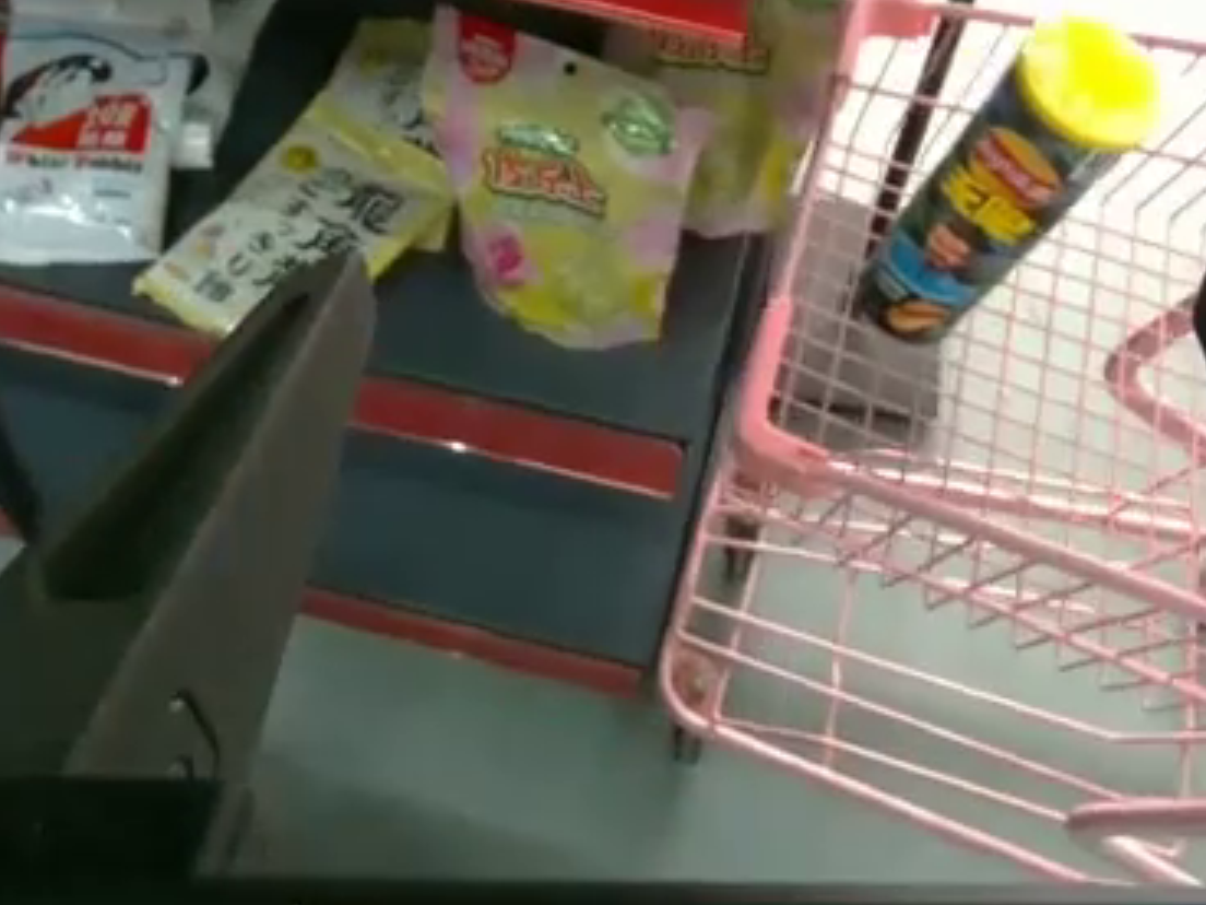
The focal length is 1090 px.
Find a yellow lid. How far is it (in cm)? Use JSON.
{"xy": [1083, 67], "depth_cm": 46.6}
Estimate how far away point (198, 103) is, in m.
0.764
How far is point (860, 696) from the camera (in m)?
1.132
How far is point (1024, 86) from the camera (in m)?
0.466
